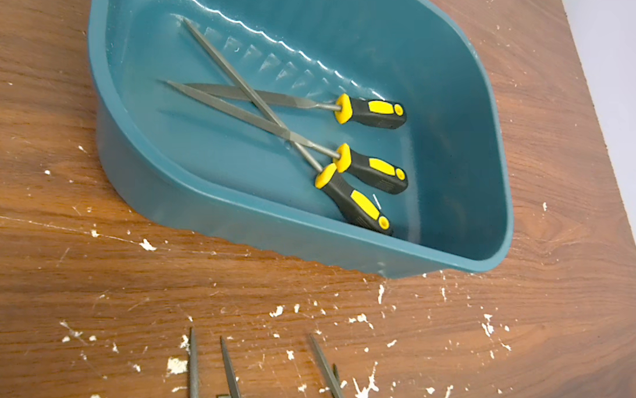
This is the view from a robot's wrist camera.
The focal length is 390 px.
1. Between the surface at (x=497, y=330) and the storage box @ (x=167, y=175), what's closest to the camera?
The storage box @ (x=167, y=175).
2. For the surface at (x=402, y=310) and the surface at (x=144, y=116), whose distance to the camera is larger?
The surface at (x=402, y=310).
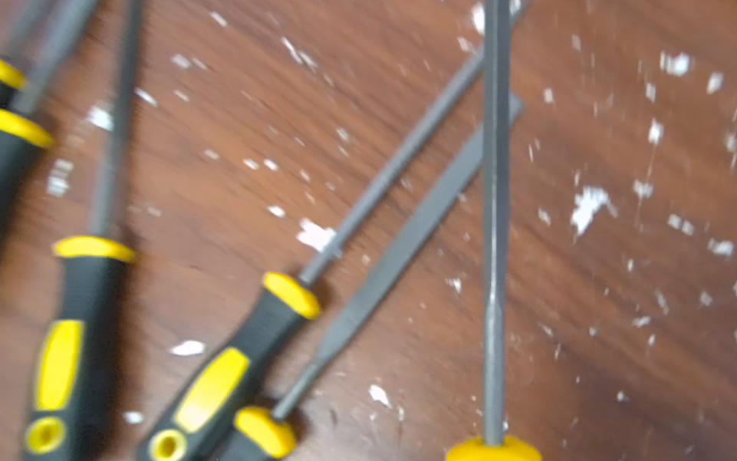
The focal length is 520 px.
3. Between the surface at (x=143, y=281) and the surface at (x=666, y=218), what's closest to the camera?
The surface at (x=666, y=218).
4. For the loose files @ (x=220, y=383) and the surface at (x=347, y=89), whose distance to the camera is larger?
The surface at (x=347, y=89).
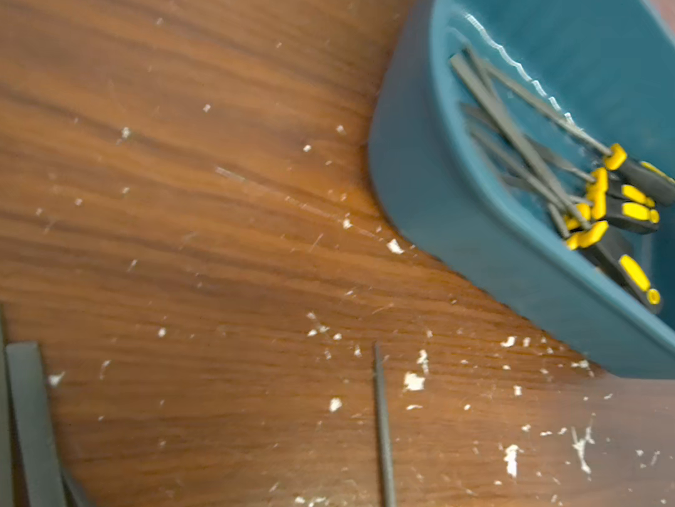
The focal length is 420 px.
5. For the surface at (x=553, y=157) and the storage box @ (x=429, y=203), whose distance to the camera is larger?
The surface at (x=553, y=157).
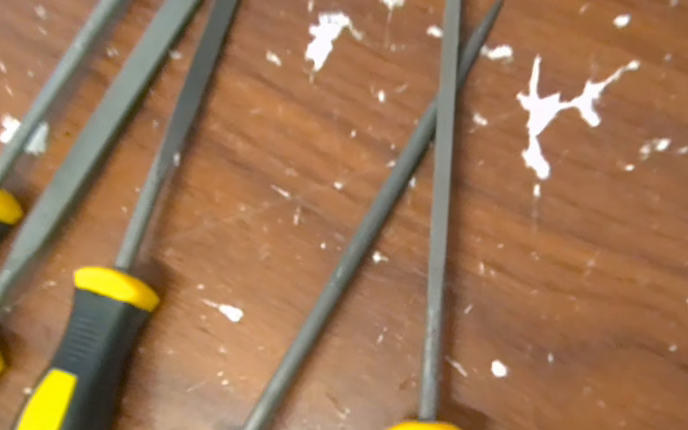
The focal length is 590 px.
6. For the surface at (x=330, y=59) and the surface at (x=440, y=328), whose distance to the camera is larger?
The surface at (x=330, y=59).
